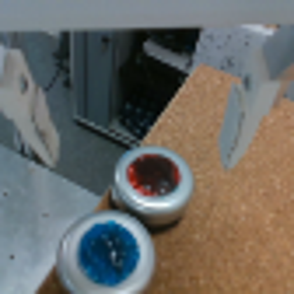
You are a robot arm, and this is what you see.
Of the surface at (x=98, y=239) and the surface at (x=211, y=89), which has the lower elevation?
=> The surface at (x=211, y=89).
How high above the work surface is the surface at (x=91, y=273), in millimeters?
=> About 41 mm.
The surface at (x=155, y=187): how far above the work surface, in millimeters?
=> About 40 mm.
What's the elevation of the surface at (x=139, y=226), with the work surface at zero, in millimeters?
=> About 39 mm.
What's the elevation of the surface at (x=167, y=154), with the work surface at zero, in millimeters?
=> About 40 mm.
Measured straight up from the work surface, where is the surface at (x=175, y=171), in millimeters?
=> About 40 mm.
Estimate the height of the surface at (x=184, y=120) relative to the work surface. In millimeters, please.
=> About 0 mm.
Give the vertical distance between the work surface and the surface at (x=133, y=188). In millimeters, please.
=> About 39 mm.
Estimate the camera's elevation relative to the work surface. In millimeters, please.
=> About 284 mm.
